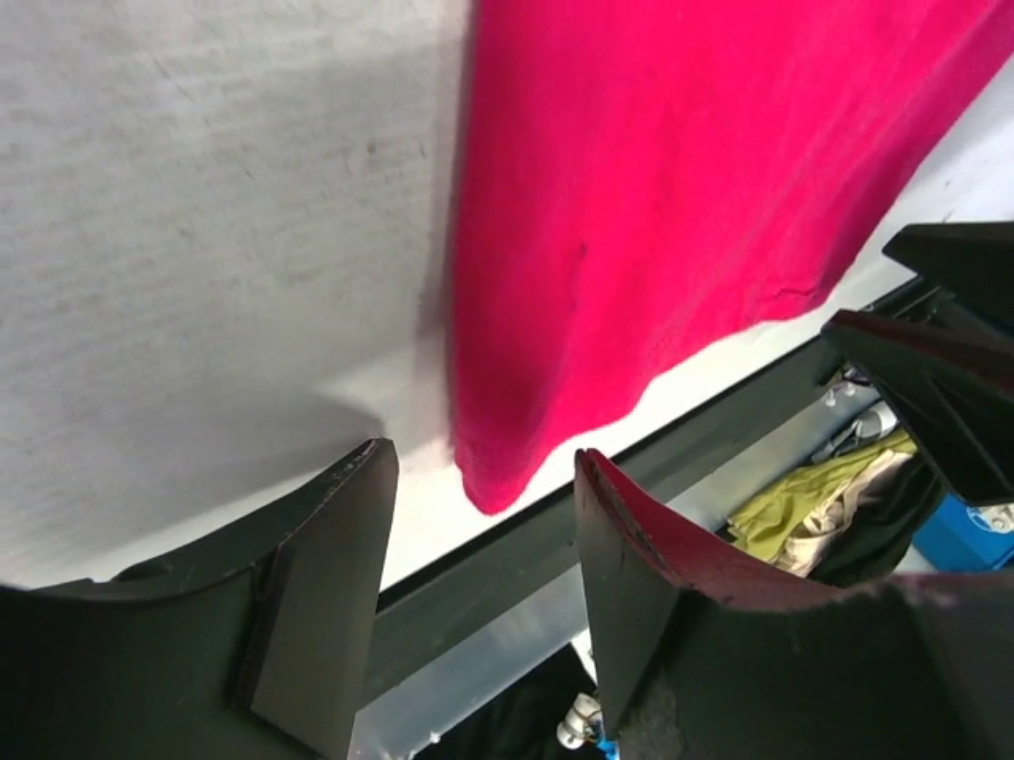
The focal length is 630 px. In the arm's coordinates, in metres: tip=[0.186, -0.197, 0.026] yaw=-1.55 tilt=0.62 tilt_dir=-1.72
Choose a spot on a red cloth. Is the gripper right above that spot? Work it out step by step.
Red cloth: pixel (685, 165)
Where the gripper would land: (465, 435)
Offset right in the image: about 0.057 m
Offset up in the image: about 0.054 m
Image right, in the arm's axes = (cos(yaw), sin(yaw)) = (cos(-1.55), sin(-1.55)) = (0.021, -1.000)
Image up, in the arm's axes = (-sin(yaw), cos(yaw)) = (1.000, 0.021)
Move = offset right * image right + offset up * image up = 0.057 * (0.021, -1.000) + 0.054 * (1.000, 0.021) = (0.055, -0.056) m
Goal = tip + move = (0.186, -0.197) + (0.055, -0.056) = (0.241, -0.253) m
Length of the move = sqrt(0.055^2 + (-0.056)^2) = 0.078 m
Lined up (within 0.02 m)? 0.078 >= 0.02, so no
